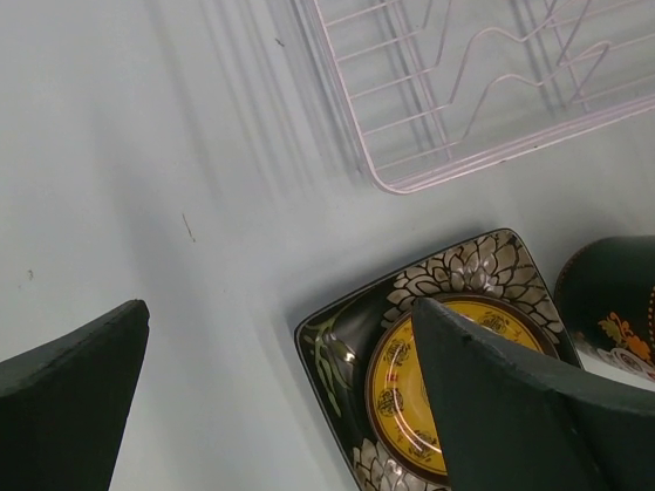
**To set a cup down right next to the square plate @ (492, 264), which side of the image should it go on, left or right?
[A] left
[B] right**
[B] right

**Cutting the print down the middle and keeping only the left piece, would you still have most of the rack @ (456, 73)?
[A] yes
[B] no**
[B] no

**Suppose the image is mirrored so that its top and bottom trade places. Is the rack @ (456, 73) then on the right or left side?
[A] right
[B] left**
[A] right

